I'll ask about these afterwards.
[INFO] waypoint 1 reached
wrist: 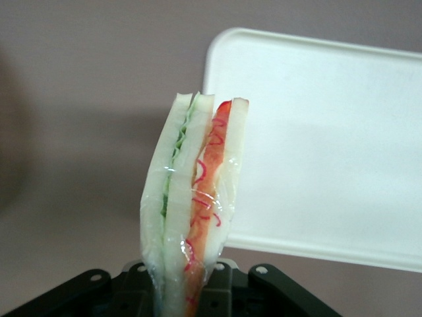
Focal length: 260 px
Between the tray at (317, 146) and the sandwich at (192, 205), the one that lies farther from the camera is the tray.
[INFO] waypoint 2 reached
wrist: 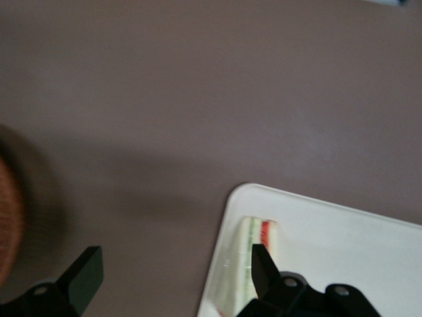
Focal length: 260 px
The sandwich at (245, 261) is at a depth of 363 millimetres.
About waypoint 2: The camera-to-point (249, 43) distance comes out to 359 millimetres.
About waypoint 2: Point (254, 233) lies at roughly 368 millimetres from the camera.
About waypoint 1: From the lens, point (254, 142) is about 314 millimetres away.
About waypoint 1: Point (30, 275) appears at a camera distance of 385 millimetres.
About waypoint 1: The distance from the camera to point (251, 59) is 289 millimetres.
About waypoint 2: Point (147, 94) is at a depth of 362 millimetres.
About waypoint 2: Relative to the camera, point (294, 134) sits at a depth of 366 millimetres.
